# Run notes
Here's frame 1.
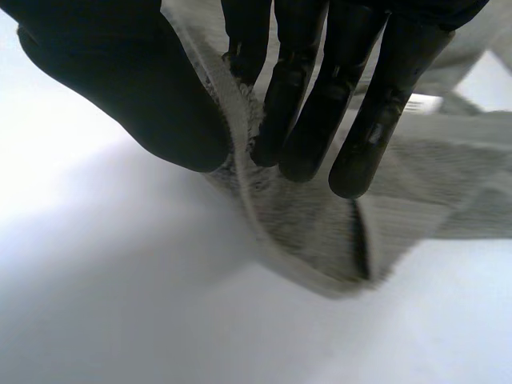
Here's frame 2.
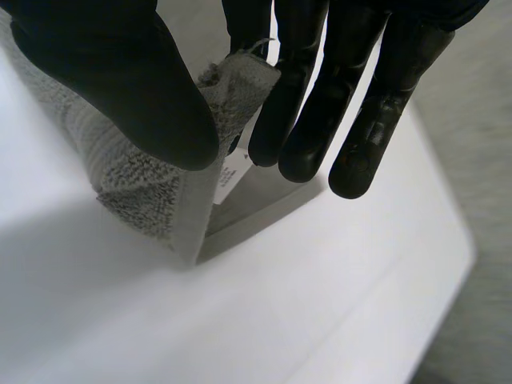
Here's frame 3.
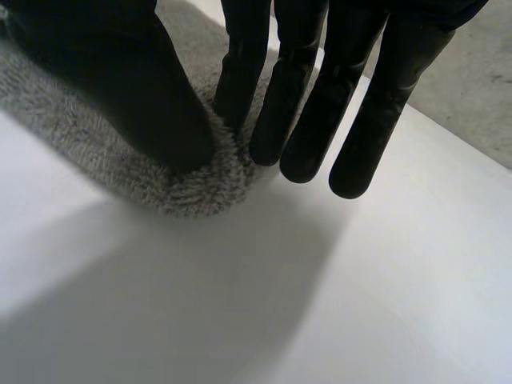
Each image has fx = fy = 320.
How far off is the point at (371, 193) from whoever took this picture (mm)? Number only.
345

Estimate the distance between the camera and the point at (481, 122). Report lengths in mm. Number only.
545

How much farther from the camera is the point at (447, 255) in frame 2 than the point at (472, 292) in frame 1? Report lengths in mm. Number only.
330

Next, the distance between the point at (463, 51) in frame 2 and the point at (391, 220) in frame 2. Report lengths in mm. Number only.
344

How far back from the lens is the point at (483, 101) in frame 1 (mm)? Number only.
443

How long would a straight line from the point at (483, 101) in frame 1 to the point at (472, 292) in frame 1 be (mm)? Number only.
292

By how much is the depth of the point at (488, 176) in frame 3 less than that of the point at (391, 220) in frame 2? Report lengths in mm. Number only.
75

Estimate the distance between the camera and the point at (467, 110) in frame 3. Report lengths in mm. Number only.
550

